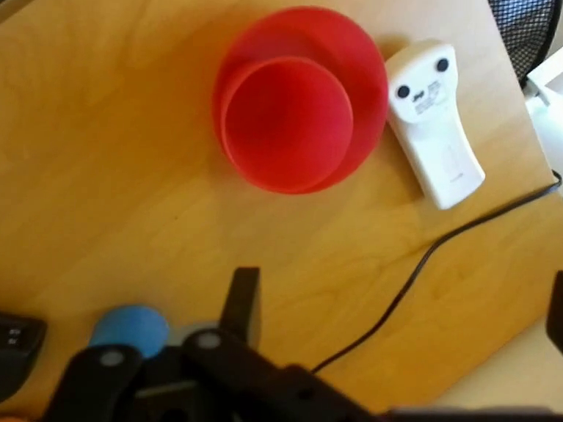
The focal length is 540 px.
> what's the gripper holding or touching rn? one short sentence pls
The gripper doesn't appear to be holding anything.
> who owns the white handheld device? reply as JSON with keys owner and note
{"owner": null, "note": "can't tell the owner from the photo"}
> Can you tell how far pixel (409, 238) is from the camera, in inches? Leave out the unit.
18.3
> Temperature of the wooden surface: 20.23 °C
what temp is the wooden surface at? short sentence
The wooden surface is at 20.23 °C.
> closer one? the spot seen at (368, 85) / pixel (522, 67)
spot seen at (368, 85)
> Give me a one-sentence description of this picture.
A wooden surface seen from above with red round tableware, a white handheld device, a black cable, a round blue item and a black object at the left edge, with dark gripper parts in the foreground.
